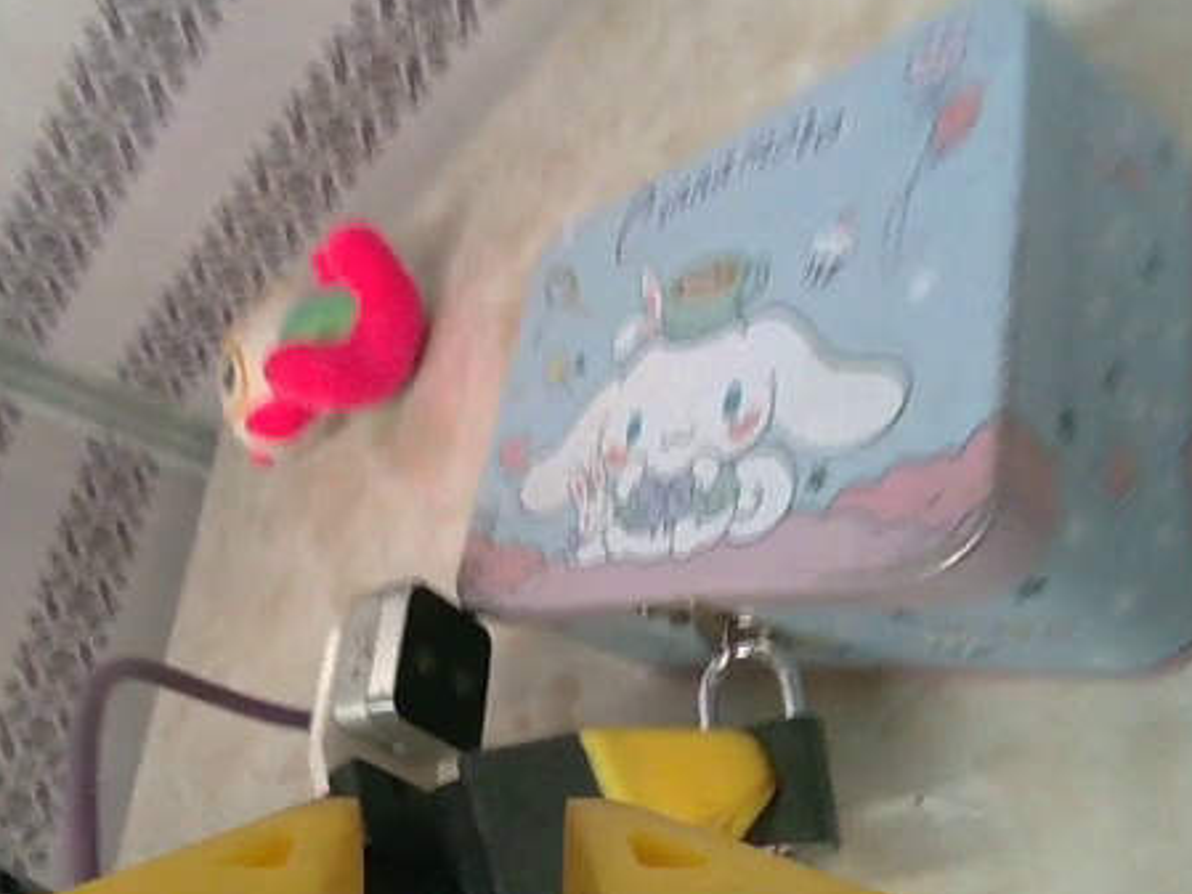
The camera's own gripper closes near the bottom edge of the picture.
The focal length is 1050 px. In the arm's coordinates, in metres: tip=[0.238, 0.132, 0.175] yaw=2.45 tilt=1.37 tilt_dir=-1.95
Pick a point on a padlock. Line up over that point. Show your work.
Padlock: at (789, 781)
Going straight down, the gripper lands: right of the picture
Gap right in the picture ≈ -0.061 m
Gap up in the picture ≈ 0.064 m
Picture right, in the arm's axes = (cos(yaw), sin(yaw)) = (cos(2.45), sin(2.45)) = (-0.770, 0.638)
Picture up, in the arm's axes = (-sin(yaw), cos(yaw)) = (-0.638, -0.770)
Move = gap right · picture right + gap up · picture up = -0.061 · (-0.770, 0.638) + 0.064 · (-0.638, -0.770) = (0.006, -0.088) m
New position = tip + move = (0.238, 0.132) + (0.006, -0.088) = (0.244, 0.044) m
Length of the move = √(0.006² + (-0.088)²) = 0.088 m
Lined up already (within 0.02 m)? 0.088 ≥ 0.02, so no
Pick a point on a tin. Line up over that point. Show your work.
Tin: at (856, 447)
Going straight down, the gripper lands: right of the picture
Gap right in the picture ≈ -0.002 m
Gap up in the picture ≈ 0.101 m
Picture right, in the arm's axes = (cos(yaw), sin(yaw)) = (cos(2.45), sin(2.45)) = (-0.770, 0.638)
Picture up, in the arm's axes = (-sin(yaw), cos(yaw)) = (-0.638, -0.770)
Move = gap right · picture right + gap up · picture up = -0.002 · (-0.770, 0.638) + 0.101 · (-0.638, -0.770) = (-0.063, -0.079) m
New position = tip + move = (0.238, 0.132) + (-0.063, -0.079) = (0.175, 0.053) m
Length of the move = √((-0.063)² + (-0.079)²) = 0.101 m
Lined up already (within 0.02 m)? 0.101 ≥ 0.02, so no
